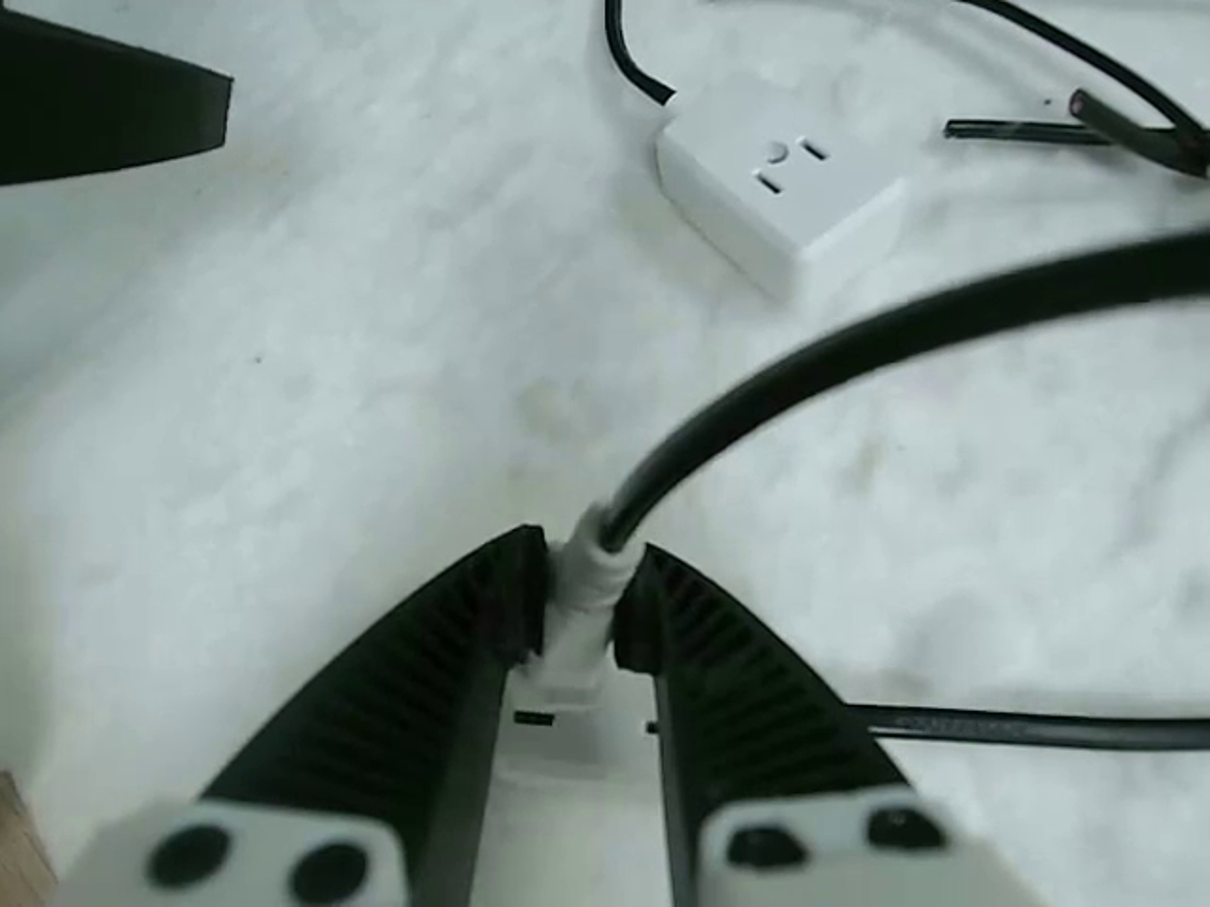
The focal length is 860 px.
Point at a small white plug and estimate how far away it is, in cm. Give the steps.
Location: (560, 679)
Opposite edges: (547, 603), (612, 624)
Span in the image = √((612 - 547)² + (624 - 603)²) = 68 px
True span ≈ 1.0 cm
Distance from the camera = focal length · true span / span in the image = 860 · 1.0 / 68 = 12.6 cm
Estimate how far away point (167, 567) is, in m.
0.19
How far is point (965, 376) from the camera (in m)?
0.17
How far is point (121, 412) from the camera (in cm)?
20.5
